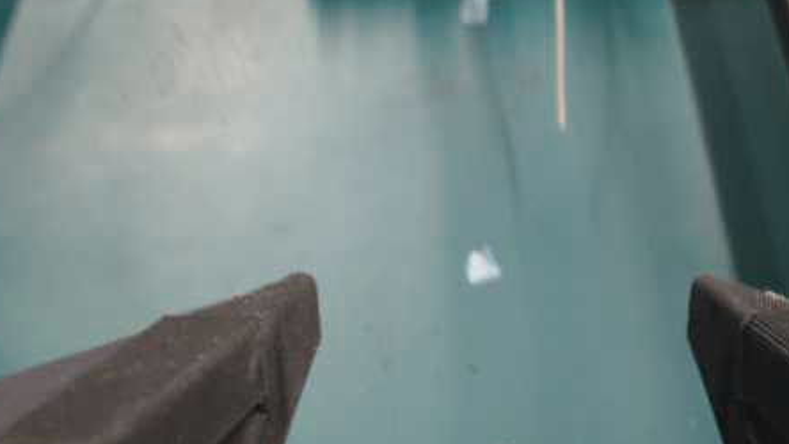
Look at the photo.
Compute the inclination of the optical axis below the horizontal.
48°
